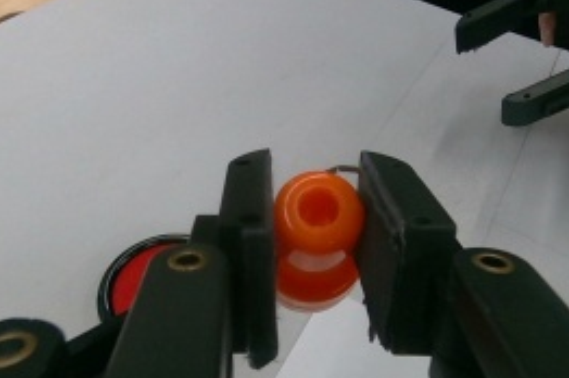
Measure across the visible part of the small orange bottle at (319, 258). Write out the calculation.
True span ≈ 3.2 cm
Edge pixels: (319, 172), (319, 309)
Apparent span = 309 − 172 = 137 px
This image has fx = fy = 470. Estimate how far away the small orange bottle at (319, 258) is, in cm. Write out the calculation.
Depth = focal length × true span ÷ apparent span = 470 × 3.2 ÷ 137 = 11.0 cm
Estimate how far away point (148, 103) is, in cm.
32.4
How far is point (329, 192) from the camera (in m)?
0.10
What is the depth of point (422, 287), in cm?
8.6
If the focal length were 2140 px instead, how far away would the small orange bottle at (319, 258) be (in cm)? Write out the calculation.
Depth = focal length × true span ÷ apparent span = 2140 × 3.2 ÷ 137 = 50.0 cm
